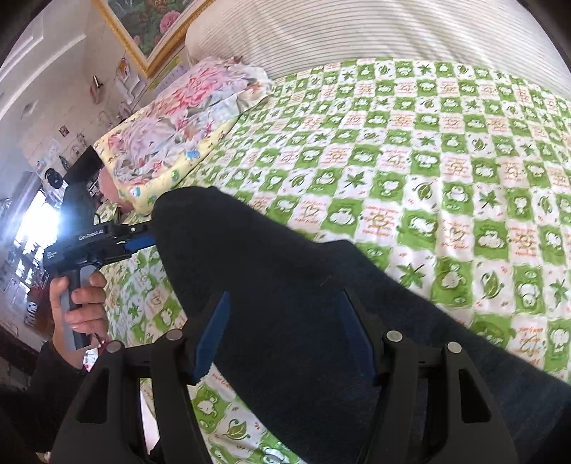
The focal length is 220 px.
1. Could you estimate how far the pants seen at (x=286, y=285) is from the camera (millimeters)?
About 180 millimeters from the camera.
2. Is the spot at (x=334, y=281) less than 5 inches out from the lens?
No
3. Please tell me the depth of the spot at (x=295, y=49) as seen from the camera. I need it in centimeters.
Maybe 39.0 centimeters.
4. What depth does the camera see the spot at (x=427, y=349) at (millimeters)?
Maybe 65 millimeters.
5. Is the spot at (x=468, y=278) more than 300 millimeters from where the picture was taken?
No
